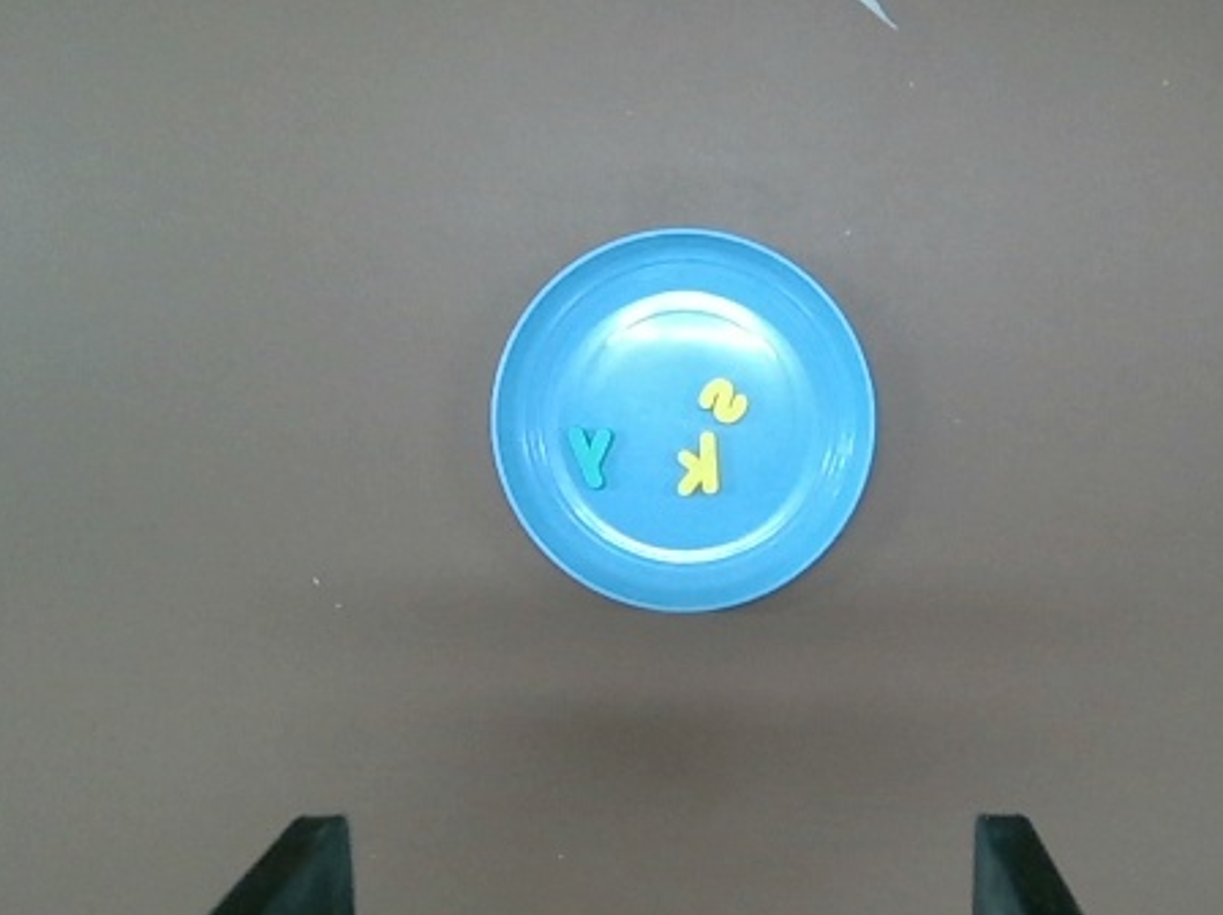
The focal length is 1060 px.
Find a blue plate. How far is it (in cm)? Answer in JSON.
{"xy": [685, 401], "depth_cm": 56.0}
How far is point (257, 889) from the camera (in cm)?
12.6
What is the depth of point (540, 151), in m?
0.560
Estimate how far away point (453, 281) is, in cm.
56.4
